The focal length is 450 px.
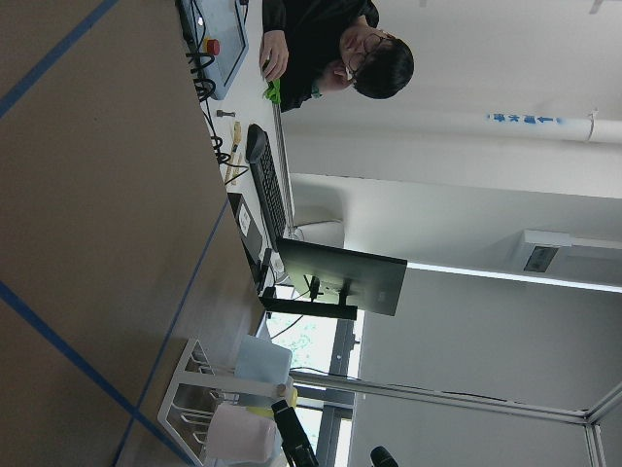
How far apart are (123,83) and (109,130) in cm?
5.9

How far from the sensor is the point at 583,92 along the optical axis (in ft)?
8.423

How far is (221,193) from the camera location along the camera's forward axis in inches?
31.43

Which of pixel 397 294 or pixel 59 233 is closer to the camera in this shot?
pixel 59 233

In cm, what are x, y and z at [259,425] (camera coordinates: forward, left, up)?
(67.6, 7.7, -28.4)

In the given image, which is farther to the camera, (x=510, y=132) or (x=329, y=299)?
(x=510, y=132)

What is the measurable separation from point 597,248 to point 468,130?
94.8cm

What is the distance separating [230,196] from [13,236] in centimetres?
65.5

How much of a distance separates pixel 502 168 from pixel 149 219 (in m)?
2.202

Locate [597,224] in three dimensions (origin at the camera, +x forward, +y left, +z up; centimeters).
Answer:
(238.2, -151.0, 6.3)

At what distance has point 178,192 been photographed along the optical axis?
643 mm

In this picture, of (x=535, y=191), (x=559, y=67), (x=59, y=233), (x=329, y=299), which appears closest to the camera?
(x=59, y=233)

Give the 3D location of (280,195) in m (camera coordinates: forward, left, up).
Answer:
(1.563, 0.107, 0.142)

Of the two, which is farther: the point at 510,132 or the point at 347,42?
the point at 510,132

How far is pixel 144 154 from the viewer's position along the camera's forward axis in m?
0.548

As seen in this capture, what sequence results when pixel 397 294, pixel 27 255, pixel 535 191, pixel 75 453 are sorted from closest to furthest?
pixel 27 255, pixel 75 453, pixel 397 294, pixel 535 191

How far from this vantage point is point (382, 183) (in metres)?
2.434

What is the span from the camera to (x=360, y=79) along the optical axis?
1432 millimetres

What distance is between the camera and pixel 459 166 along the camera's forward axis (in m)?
2.417

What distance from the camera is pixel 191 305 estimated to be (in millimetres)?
724

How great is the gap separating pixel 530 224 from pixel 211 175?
2196 mm

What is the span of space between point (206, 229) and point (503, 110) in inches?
93.26

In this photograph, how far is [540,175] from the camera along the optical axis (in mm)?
2332
